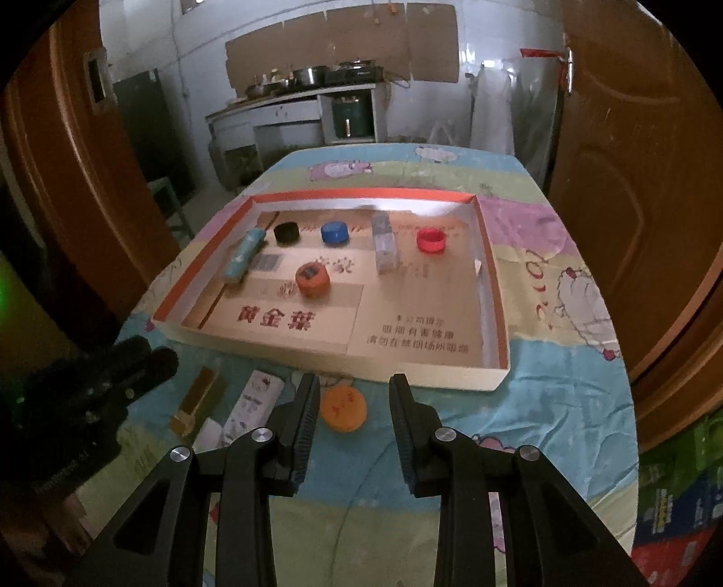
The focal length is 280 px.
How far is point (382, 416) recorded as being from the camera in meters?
0.174

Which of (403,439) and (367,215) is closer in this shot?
(403,439)

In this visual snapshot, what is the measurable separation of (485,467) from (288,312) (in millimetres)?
205

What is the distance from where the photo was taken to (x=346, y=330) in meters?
0.222

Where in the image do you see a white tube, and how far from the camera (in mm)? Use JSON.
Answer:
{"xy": [253, 407], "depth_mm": 177}

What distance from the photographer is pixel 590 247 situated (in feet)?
1.850

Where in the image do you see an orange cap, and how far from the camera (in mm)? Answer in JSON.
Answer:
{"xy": [344, 409], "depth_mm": 169}

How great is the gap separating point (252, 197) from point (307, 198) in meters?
0.084

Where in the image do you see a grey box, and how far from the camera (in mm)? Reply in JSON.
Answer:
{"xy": [384, 244], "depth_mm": 250}

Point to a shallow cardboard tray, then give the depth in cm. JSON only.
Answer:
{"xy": [443, 377], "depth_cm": 16.7}

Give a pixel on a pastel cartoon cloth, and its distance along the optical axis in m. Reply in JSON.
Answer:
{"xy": [542, 398], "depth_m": 0.162}

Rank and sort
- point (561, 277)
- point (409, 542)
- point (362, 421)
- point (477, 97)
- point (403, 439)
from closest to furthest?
point (403, 439)
point (409, 542)
point (362, 421)
point (561, 277)
point (477, 97)

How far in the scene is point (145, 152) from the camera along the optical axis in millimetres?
1631

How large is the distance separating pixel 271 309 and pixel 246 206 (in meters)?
0.191

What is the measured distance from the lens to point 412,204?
0.317 meters

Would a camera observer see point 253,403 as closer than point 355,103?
Yes

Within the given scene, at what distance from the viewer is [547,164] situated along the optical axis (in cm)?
87.9

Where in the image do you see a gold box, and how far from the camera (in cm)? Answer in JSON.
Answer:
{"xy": [199, 402], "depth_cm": 17.6}

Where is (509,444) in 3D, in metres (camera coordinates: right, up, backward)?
(0.099, -0.088, -0.147)

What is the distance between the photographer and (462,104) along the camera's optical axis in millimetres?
1461

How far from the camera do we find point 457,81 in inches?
53.30

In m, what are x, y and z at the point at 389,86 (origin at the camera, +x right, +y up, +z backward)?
(0.228, 1.538, -1.463)

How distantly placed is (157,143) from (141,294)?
2.571 metres
